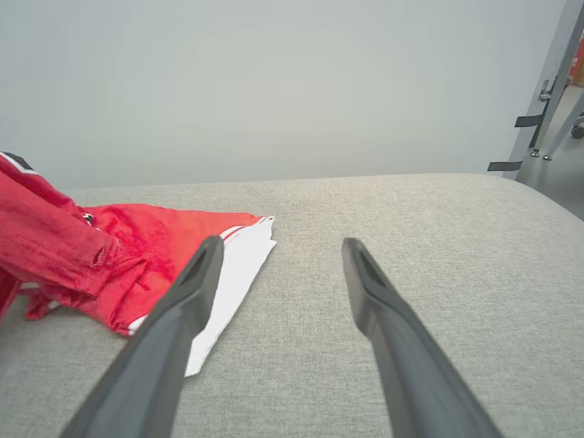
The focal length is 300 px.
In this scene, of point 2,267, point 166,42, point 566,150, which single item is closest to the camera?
point 2,267

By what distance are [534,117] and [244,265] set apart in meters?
0.641

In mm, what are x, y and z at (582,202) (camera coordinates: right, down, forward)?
(1085, -63, 1143)

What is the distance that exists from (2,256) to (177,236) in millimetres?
125

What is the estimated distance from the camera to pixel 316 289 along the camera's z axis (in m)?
0.246

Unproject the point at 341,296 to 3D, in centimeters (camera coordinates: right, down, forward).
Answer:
(3.9, 6.2, 24.1)

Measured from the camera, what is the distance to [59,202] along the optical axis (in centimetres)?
22.1

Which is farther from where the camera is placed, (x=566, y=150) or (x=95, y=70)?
(x=566, y=150)

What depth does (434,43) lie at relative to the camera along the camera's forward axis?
0.510m

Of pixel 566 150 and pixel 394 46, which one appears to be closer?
pixel 394 46

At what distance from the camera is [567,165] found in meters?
1.399

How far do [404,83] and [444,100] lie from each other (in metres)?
0.083

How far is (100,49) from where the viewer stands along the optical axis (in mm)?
518

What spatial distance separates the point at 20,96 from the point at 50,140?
0.332 feet

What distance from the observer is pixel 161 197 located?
39.2 cm

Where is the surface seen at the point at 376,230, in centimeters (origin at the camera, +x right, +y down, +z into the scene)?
(8.7, 1.3, 31.5)

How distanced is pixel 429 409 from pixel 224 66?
1.942ft

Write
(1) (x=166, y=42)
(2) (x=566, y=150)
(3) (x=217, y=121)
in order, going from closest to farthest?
1. (1) (x=166, y=42)
2. (3) (x=217, y=121)
3. (2) (x=566, y=150)

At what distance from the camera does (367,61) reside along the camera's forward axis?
528 mm

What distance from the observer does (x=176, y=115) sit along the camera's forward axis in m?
0.587

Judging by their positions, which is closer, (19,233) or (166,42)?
(19,233)

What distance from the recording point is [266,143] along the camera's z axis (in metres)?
0.618

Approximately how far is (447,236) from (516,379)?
0.482 feet
